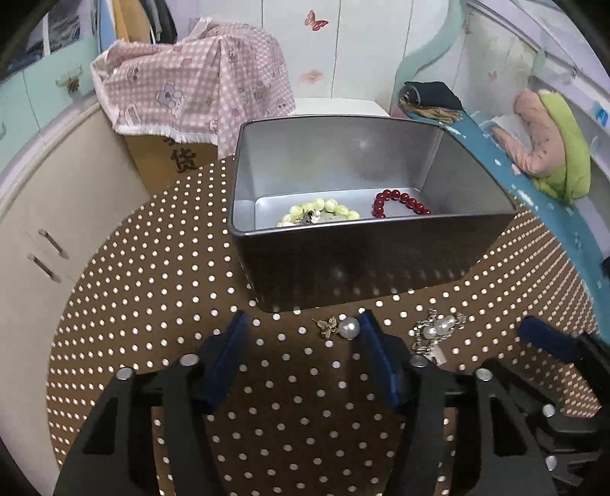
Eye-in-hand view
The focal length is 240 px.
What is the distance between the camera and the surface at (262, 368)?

About 4.4 inches

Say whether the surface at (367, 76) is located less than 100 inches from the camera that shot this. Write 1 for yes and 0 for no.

1

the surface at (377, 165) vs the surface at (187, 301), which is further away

The surface at (377, 165)

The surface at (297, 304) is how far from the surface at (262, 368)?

About 1.6 inches

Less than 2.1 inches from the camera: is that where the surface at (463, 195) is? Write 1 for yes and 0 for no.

0

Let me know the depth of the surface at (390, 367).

About 2.9 inches

